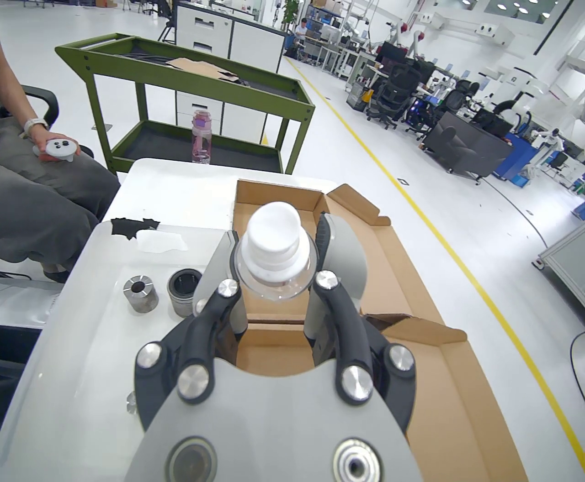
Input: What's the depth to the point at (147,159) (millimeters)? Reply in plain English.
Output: The camera is separated from the point at (147,159) by 581 mm.
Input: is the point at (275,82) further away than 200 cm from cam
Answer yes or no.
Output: no
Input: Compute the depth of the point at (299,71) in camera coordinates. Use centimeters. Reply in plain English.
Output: The distance between the lens and the point at (299,71) is 482.1 cm.
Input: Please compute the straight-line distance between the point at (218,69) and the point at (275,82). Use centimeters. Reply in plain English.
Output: In the real scene, the point at (218,69) and the point at (275,82) are separated by 23.3 cm, point to point.
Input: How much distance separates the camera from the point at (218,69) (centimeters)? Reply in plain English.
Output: In camera coordinates, the point at (218,69) has a depth of 77.4 cm.
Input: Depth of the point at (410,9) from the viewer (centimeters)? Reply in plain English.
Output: The point at (410,9) has a depth from the camera of 477.0 cm.
